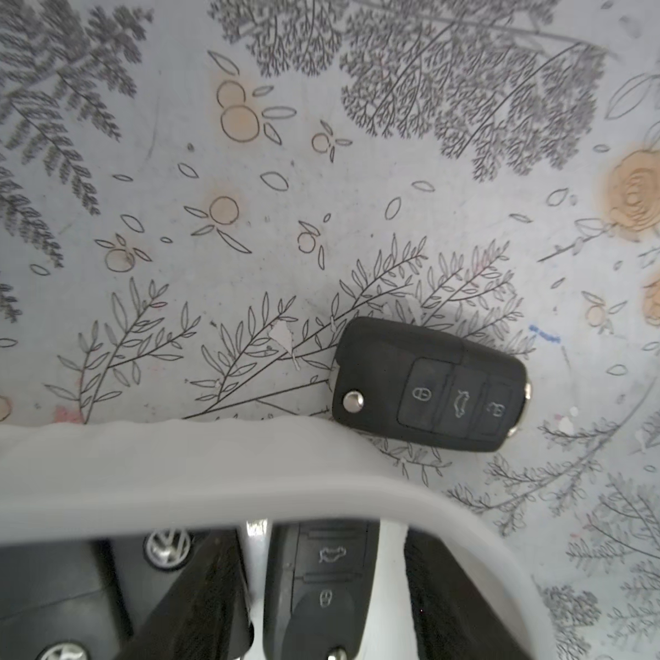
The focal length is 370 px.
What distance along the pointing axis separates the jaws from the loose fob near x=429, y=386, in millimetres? Moving straight along its axis, the tool tip reaches the level of the loose fob near x=429, y=386 after 32 millimetres.
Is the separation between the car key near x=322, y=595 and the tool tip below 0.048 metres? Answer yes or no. Yes.
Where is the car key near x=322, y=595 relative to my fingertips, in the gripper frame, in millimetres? Using the gripper's own axes, the move from the fingertips to the car key near x=322, y=595 is 2 millimetres to the right, 34 millimetres down and 7 millimetres forward.
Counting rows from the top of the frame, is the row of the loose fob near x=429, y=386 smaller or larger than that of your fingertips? The row number is smaller for the loose fob near x=429, y=386.
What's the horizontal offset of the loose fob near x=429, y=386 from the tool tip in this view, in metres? The horizontal offset in the image from the tool tip to the loose fob near x=429, y=386 is 0.035 metres to the right.
